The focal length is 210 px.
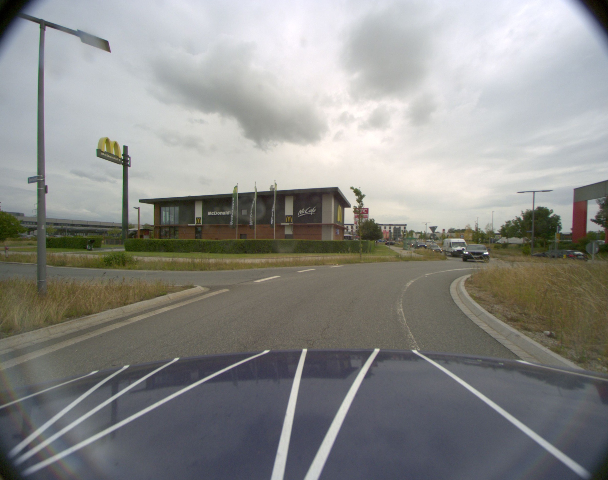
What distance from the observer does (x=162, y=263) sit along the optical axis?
46.5 feet

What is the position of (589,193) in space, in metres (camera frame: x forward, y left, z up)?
(37.79, -50.23, 8.64)

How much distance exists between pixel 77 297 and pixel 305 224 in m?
28.7

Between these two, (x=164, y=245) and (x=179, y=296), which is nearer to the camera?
(x=179, y=296)

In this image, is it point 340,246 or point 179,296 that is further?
point 340,246

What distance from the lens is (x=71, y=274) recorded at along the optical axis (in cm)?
1129

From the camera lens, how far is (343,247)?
27019 millimetres

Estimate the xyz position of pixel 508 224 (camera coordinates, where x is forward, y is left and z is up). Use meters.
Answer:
(47.70, -45.41, 3.96)

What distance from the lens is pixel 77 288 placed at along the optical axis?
20.7 ft

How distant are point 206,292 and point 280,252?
56.2 feet

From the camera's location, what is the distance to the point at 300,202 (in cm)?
3459

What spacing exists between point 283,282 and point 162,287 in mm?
4132

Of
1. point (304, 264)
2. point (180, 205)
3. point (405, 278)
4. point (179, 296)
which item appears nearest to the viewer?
point (179, 296)

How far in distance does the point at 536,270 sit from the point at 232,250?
22.0 m

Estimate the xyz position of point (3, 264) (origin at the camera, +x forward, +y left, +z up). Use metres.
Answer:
(15.10, 21.31, -1.59)

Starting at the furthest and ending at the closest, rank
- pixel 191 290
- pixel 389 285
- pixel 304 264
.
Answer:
pixel 304 264 → pixel 389 285 → pixel 191 290

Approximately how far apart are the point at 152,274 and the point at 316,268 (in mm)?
9002

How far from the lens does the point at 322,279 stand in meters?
9.21

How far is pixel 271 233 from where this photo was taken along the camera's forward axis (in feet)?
119

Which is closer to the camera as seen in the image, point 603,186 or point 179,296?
point 179,296

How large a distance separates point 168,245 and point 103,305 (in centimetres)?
2250

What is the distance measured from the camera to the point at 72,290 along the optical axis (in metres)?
6.28

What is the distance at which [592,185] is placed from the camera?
37206 mm
